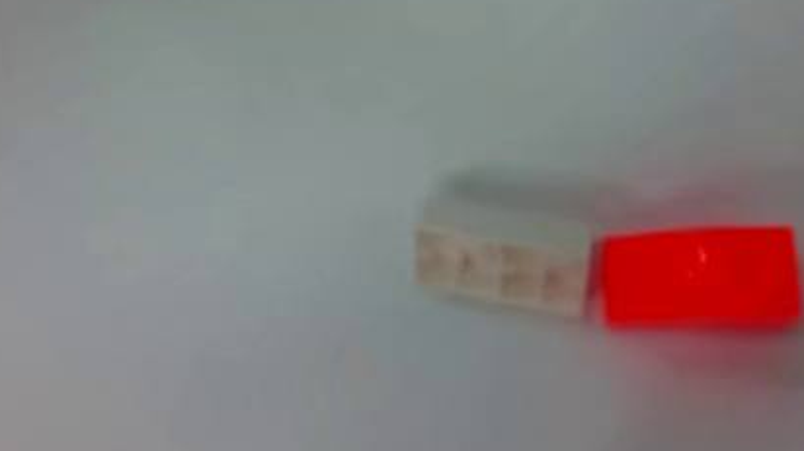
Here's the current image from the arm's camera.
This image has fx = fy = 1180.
<question>Consider two statements: the red block at (693, 274) is to the right of the white block at (481, 252), and the red block at (693, 274) is to the left of the white block at (481, 252). Which statement fails, the first claim or the second claim?</question>
<answer>the second claim</answer>
<question>From the camera's angle, does the red block at (693, 274) head right if it's pushed away from the white block at (481, 252)?</question>
<answer>yes</answer>
